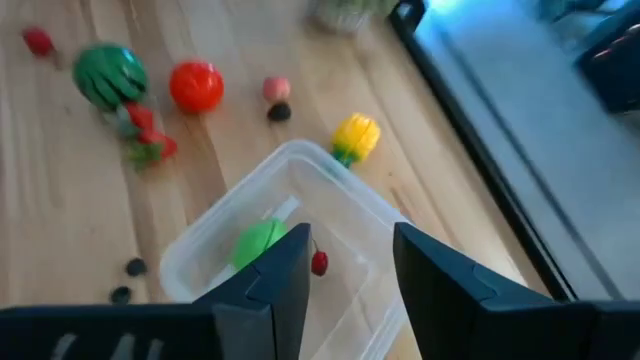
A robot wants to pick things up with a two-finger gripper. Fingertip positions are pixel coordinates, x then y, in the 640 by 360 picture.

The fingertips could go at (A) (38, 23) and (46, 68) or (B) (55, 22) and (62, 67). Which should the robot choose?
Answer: A

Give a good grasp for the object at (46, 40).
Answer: [[16, 50], [64, 40]]

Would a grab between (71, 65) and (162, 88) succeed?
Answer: Yes

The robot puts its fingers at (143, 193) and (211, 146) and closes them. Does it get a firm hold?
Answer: No

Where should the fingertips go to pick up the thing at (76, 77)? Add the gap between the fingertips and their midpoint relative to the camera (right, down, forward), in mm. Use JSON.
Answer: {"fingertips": [[88, 117], [155, 67]], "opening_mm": 86, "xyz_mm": [-197, -90, 317]}

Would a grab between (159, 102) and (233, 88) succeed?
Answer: Yes

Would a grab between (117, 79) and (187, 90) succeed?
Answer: No

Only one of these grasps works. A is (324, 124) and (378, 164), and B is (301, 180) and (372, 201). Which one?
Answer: A

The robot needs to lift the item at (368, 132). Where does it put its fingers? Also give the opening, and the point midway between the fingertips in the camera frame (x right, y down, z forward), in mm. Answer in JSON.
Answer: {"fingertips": [[321, 138], [379, 156]], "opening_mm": 74, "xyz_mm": [34, -41, 388]}

